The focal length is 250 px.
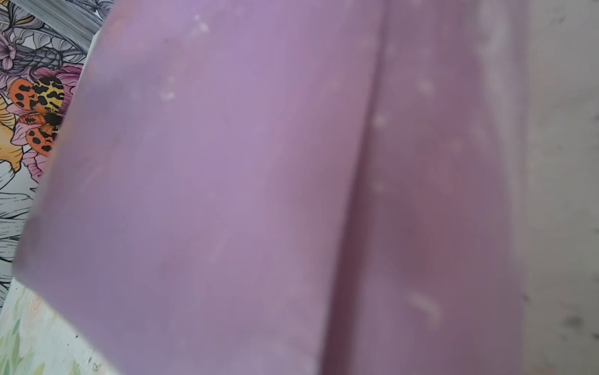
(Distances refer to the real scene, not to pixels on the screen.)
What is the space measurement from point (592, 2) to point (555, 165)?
0.054 m

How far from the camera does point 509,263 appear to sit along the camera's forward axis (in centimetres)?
7.5

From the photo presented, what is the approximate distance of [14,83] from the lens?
496mm

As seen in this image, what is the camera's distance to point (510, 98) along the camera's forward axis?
90 millimetres

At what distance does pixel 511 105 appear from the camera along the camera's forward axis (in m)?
0.089

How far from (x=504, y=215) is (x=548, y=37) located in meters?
0.060

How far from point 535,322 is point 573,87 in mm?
71

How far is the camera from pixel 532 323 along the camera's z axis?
0.068 m

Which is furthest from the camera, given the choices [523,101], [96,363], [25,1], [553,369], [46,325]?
[25,1]

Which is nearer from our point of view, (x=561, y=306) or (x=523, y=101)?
(x=561, y=306)

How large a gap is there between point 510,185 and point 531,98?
0.096 feet

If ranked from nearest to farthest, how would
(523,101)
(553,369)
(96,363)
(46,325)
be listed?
(553,369) → (523,101) → (96,363) → (46,325)

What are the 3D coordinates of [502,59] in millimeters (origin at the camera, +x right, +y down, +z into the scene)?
(76, -44, 95)

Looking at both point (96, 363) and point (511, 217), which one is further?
point (96, 363)

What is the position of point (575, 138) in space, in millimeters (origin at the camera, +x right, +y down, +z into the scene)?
(85, -14, 77)

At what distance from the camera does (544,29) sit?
0.297 ft

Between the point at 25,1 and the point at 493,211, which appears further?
the point at 25,1

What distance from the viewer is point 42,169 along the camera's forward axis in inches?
20.08

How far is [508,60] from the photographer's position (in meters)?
0.094

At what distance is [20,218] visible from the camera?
1.550 ft

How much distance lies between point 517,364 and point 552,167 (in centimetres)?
5.8

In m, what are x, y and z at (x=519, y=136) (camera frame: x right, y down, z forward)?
(0.075, -0.016, 0.085)
